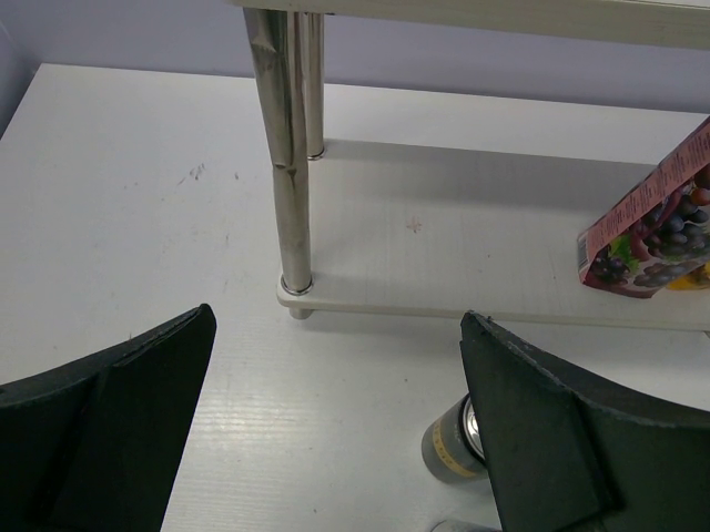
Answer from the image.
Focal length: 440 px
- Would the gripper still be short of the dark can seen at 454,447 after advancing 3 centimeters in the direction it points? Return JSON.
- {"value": false}
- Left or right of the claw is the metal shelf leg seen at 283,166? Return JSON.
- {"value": "left"}
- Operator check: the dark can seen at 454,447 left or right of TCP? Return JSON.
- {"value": "right"}
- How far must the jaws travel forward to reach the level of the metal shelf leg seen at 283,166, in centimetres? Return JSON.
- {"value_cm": 11.8}
